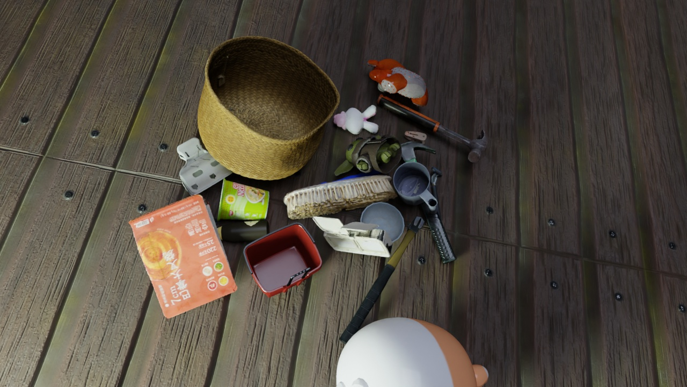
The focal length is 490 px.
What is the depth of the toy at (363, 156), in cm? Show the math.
Opposite edges: (334, 174), (400, 144)
True size across the line of sight ≈ 17.6 cm
Apparent size = √((400 - 334)² + (174 - 144)²) = 72 px
Depth = focal length × true size / apparent size = 490 × 17.6 / 72 = 119.8 cm
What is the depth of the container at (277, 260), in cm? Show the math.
Opposite edges: (251, 275), (315, 244)
True size across the line of sight ≈ 14.9 cm
Apparent size = √((315 - 251)² + (275 - 244)²) = 71 px
Depth = focal length × true size / apparent size = 490 × 14.9 / 71 = 102.8 cm
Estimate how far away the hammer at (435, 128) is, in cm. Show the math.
Opposite edges: (381, 94), (481, 156)
True size across the line of sight ≈ 31.4 cm
Apparent size = √((481 - 381)² + (156 - 94)²) = 118 px
Depth = focal length × true size / apparent size = 490 × 31.4 / 118 = 130.4 cm
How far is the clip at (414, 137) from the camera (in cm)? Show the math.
Opposite edges: (404, 133), (426, 139)
True size across the line of sight ≈ 6.0 cm
Apparent size = √((426 - 404)² + (139 - 133)²) = 23 px
Depth = focal length × true size / apparent size = 490 × 6.0 / 23 = 127.8 cm
